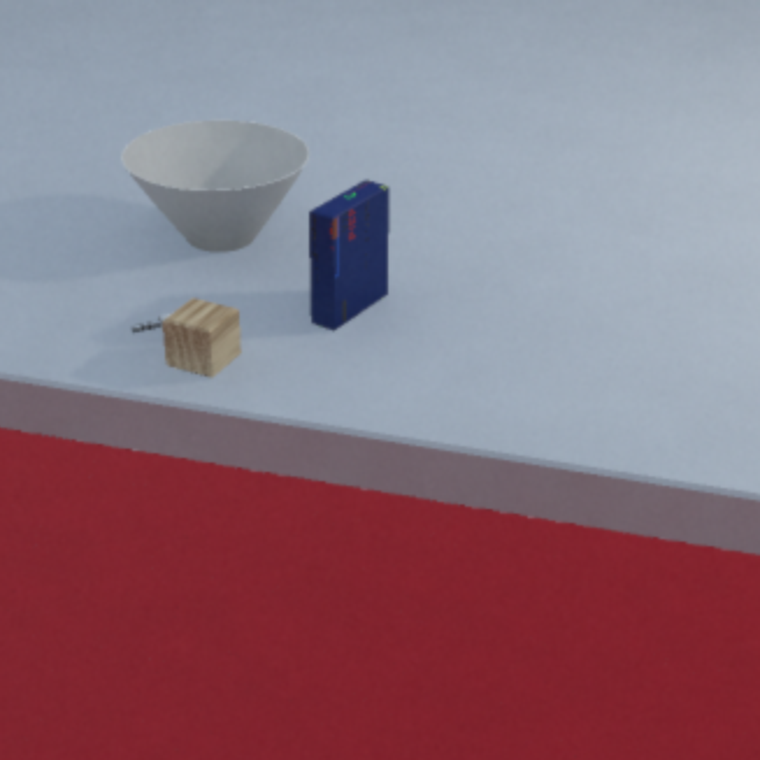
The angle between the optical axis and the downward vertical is 59°.
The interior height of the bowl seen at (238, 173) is 44 mm.
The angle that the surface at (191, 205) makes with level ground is 58°.
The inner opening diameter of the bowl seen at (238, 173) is 93 mm.
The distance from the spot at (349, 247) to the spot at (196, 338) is 86 mm.
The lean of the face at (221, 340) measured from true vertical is 1°.
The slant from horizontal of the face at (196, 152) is 58°.
